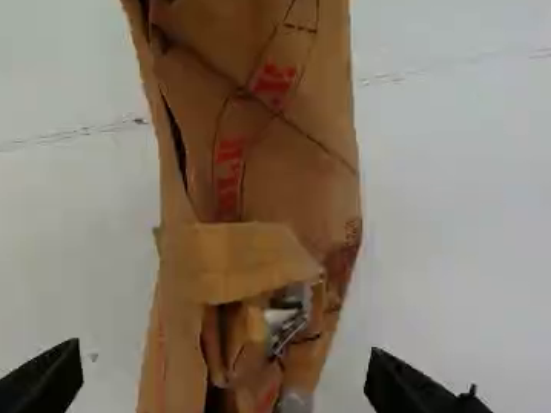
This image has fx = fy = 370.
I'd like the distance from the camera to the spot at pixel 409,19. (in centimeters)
It's roughly 45.7 cm from the lens.
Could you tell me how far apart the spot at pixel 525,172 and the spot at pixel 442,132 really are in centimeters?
Around 9.8 cm, point to point.
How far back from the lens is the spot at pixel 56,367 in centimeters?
Somewhere near 13.2 cm.
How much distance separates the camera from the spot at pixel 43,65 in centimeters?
Roughly 45.1 cm from the viewpoint.
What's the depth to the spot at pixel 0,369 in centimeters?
Depth: 41.1 cm.
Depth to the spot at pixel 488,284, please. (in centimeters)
It's about 43.1 cm away.
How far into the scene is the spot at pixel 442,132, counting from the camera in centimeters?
44.6 cm from the camera.
